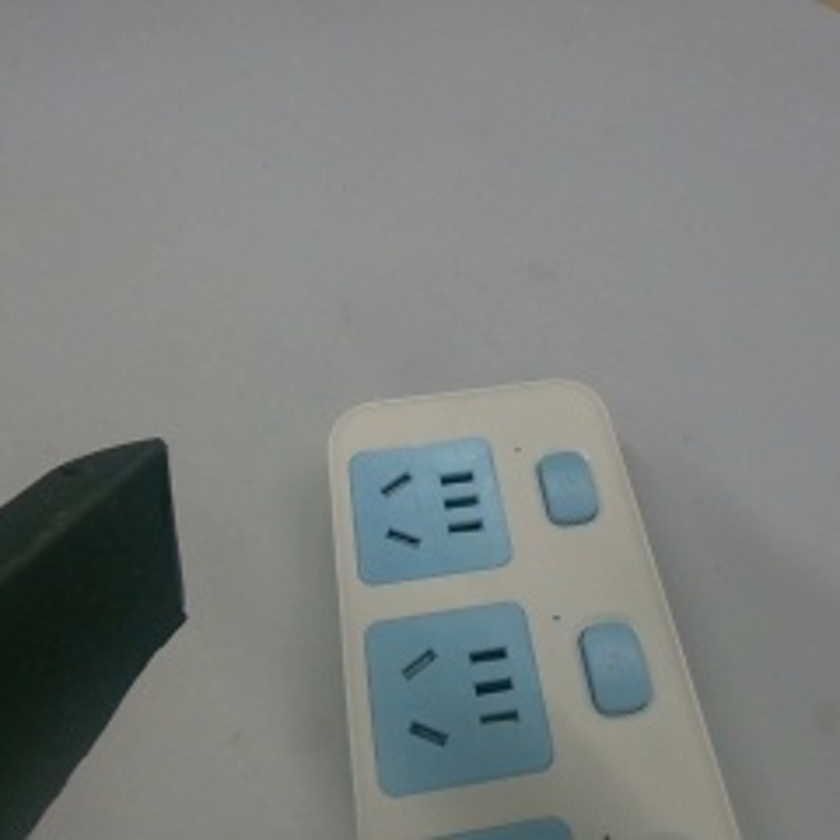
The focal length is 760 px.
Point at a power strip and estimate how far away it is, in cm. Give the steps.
Pixel: (519, 614)
Endpoints: (344, 636), (665, 608)
Size in the image = sqrt((665 - 344)^2 + (636 - 608)^2) = 322 px
Real size ≈ 6.8 cm
Depth = focal length * real size / size in the image = 760 * 6.8 / 322 = 16.0 cm
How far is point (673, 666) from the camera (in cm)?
15.5
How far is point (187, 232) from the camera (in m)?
0.262
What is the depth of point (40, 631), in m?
0.068
